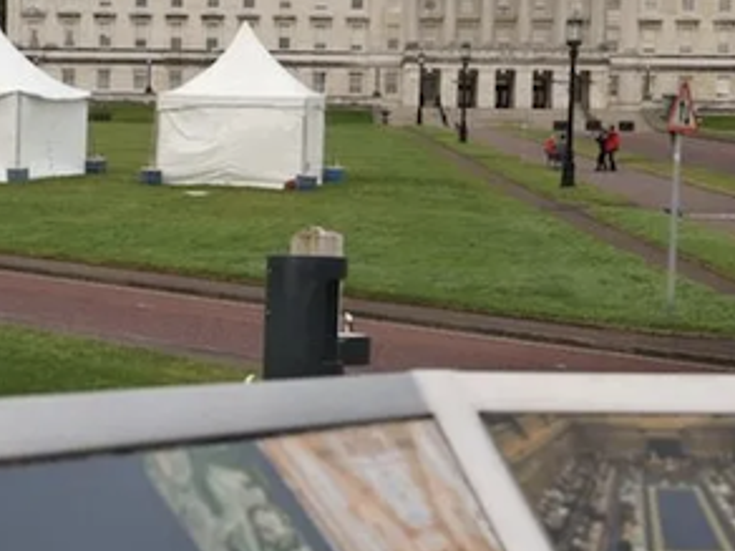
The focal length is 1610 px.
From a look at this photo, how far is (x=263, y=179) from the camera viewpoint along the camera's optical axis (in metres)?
36.4

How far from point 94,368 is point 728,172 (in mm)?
41012

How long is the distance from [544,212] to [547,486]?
28.9 m

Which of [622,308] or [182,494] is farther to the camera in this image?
[622,308]

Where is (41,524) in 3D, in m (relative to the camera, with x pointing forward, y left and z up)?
(3.20, 0.66, -0.50)

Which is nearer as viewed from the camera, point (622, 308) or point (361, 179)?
point (622, 308)

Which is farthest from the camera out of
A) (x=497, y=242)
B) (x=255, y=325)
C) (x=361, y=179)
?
(x=361, y=179)

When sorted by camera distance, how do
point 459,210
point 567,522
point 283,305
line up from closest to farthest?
1. point 567,522
2. point 283,305
3. point 459,210

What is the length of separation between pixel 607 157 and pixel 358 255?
29.6m

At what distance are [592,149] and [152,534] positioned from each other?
6225 cm

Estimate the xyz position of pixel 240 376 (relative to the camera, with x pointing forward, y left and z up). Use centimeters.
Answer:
(1283, 102, -81)

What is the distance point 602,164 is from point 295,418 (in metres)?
46.9

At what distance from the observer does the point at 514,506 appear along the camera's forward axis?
408 cm

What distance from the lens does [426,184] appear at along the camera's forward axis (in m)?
39.2

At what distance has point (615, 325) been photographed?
16.8 m

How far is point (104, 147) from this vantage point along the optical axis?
181ft

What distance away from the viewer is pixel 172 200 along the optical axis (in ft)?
103

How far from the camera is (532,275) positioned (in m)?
20.6

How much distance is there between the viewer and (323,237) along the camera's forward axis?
7890 millimetres

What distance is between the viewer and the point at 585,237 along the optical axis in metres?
26.9

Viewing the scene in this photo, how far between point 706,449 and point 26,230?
67.0 ft

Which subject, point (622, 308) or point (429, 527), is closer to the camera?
point (429, 527)

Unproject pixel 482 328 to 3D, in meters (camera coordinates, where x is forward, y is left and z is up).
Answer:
(16.35, -1.14, -0.53)
